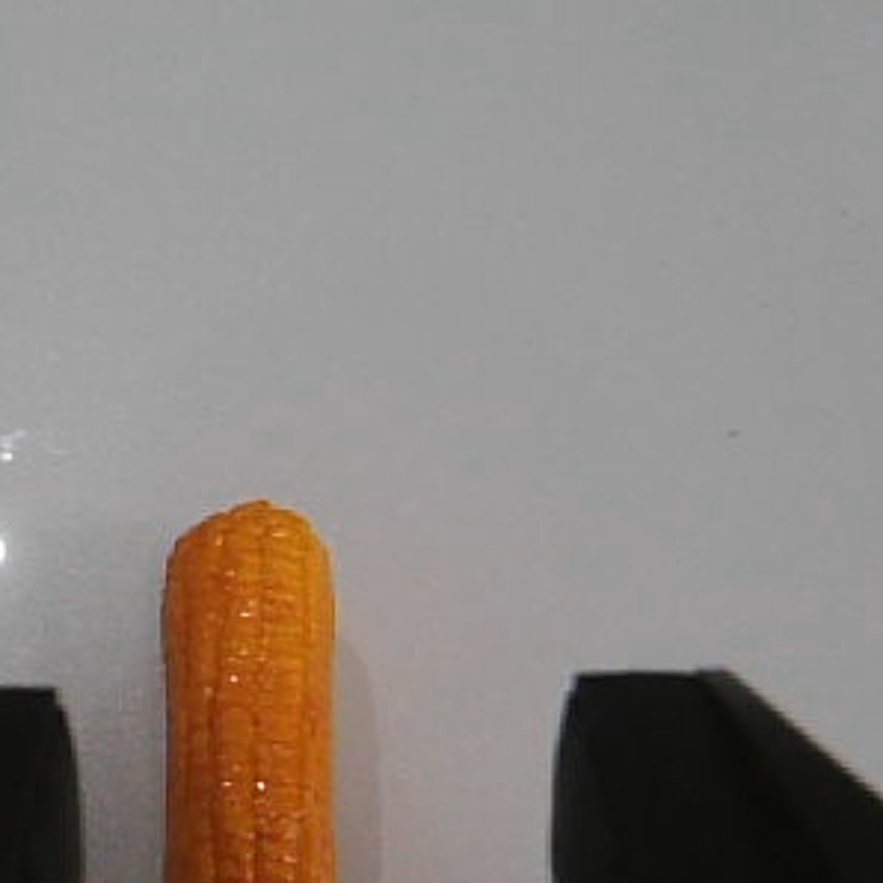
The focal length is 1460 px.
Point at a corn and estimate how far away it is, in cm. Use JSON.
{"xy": [247, 576], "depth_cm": 35.6}
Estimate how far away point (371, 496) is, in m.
0.422
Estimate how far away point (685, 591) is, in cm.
40.2
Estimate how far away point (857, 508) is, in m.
0.415
